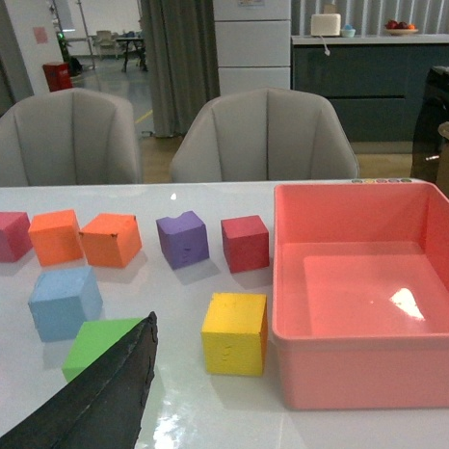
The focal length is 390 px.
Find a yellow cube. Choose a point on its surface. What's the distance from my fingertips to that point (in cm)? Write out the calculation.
Where the fingertips would meet: at (299, 322), depth ~ 10.0 cm
Yellow cube: at (236, 334), depth ~ 37.4 cm
Forward = object depth - fingertip depth = 37.4 - 10.0 = 27.4 cm
Right of the fingertips ~ -4.0 cm
Down from the fingertips ~ 7.4 cm
Straight-line distance = sqrt(forward**2 + right**2 + down**2) = sqrt(27.4**2 + (-4.0)**2 + 7.4**2) = 28.7 cm
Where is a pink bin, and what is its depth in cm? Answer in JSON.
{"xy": [384, 360], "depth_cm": 32.6}
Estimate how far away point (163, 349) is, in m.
0.444
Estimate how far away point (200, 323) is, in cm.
48.1
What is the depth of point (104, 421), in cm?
7.4
